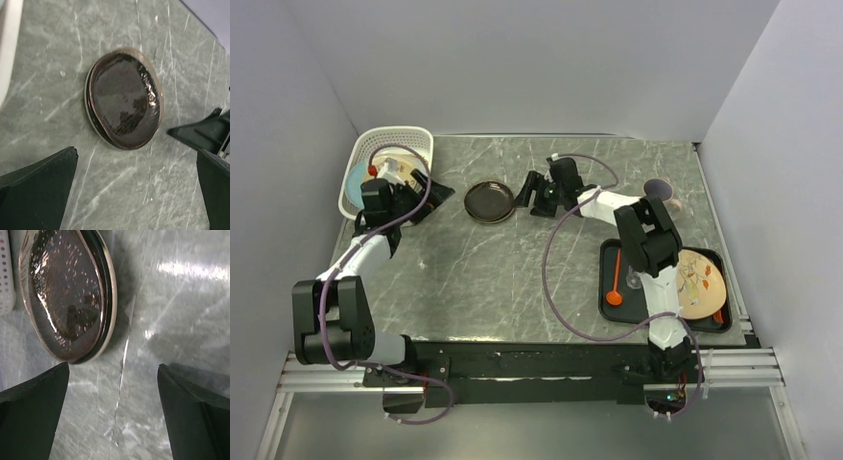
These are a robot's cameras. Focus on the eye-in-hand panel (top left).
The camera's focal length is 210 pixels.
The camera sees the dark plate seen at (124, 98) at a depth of 32 cm.
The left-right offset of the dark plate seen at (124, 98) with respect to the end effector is 3 cm left.
